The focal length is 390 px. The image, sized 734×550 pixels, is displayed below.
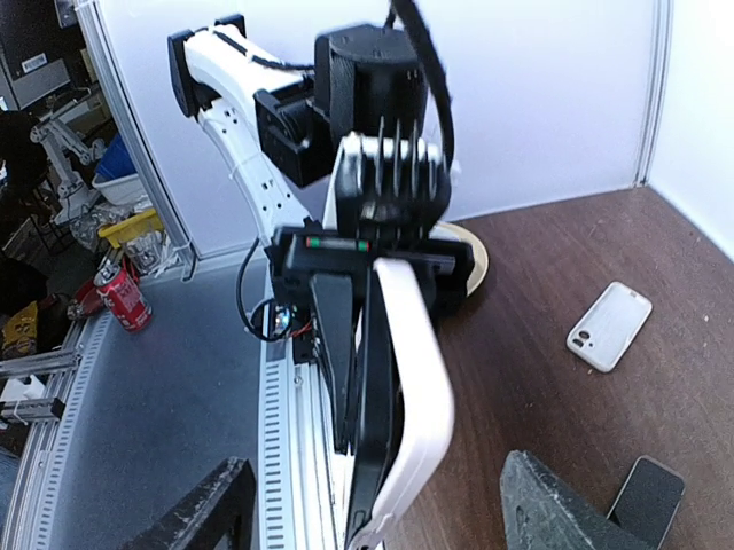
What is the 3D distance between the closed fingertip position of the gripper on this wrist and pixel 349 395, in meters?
0.07

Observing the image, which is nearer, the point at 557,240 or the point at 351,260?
the point at 351,260

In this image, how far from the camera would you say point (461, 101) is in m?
0.61

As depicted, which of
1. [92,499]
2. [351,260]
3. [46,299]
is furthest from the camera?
[46,299]

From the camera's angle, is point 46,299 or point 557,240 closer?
point 557,240

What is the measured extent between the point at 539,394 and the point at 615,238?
0.36m

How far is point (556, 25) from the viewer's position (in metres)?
0.54

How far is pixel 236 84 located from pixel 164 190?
1.378 feet

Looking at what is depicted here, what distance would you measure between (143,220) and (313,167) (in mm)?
696

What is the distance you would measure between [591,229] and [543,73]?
0.30m

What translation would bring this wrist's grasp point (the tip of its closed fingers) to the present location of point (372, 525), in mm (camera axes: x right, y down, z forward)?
(-2, 24, 11)

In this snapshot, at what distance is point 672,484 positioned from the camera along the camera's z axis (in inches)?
11.33

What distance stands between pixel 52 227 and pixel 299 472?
11.984 feet

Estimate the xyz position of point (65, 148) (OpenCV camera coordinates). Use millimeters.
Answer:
(-946, -382, 899)

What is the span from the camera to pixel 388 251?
0.18 metres

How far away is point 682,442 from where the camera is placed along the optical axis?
32.1 cm

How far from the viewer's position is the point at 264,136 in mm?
280

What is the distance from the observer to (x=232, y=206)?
67.6cm

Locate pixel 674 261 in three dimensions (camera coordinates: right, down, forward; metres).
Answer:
(0.518, -0.018, 0.528)

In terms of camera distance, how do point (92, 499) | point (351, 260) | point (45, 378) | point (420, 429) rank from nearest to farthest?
point (420, 429)
point (351, 260)
point (92, 499)
point (45, 378)

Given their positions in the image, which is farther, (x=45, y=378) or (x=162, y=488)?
(x=45, y=378)

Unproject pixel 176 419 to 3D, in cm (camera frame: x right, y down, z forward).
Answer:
(-26.7, 20.0, 45.6)

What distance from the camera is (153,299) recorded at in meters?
0.66

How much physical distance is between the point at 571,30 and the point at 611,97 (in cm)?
17.9

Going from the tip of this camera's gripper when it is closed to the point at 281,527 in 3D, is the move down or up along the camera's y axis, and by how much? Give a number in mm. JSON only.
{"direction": "down", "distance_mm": 214}

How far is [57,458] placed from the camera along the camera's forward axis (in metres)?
0.41

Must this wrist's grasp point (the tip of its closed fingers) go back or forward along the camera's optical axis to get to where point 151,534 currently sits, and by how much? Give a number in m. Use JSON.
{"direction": "back", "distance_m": 0.038}
